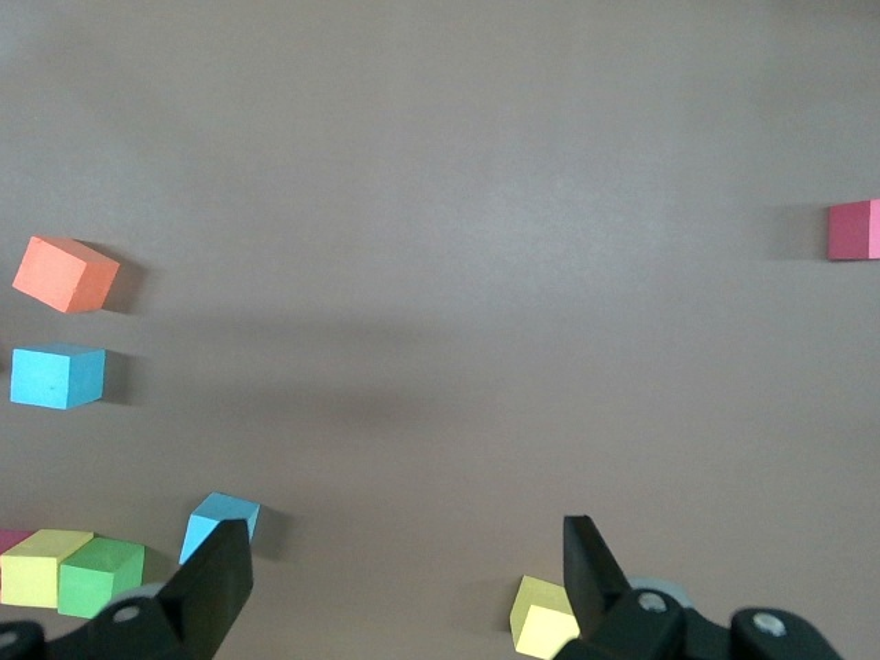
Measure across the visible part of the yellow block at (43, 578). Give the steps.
Physical size ≈ 8.3 cm
Endpoints: (42, 607), (47, 530)
Size in the image = √((47 − 42)² + (607 − 530)²) = 77 px
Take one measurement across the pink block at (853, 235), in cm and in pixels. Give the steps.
Physical size ≈ 5.9 cm
Endpoints: (853, 202), (853, 259)
Size in the image = 259 − 202 = 57 px
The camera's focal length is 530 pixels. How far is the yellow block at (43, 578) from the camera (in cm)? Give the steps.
Distance = focal length × physical size ÷ size in the image = 530 × 8.3 ÷ 77 = 57.1 cm
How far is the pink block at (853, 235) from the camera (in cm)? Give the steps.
Distance = focal length × physical size ÷ size in the image = 530 × 5.9 ÷ 57 = 54.9 cm
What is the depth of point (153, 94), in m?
0.585
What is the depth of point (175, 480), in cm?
63.4
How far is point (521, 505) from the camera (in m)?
0.631
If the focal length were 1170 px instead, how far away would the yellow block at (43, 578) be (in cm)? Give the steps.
Distance = focal length × physical size ÷ size in the image = 1170 × 8.3 ÷ 77 = 126.1 cm
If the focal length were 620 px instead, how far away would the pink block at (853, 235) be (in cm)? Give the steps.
Distance = focal length × physical size ÷ size in the image = 620 × 5.9 ÷ 57 = 64.2 cm
